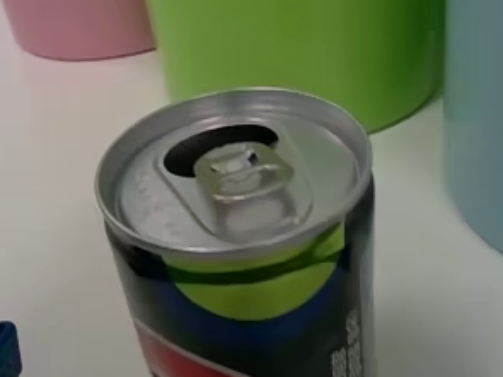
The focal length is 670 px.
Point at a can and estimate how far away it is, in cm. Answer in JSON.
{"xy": [244, 263], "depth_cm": 10.8}
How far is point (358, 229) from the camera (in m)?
0.118
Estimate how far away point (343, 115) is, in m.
0.133
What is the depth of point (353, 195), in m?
0.115
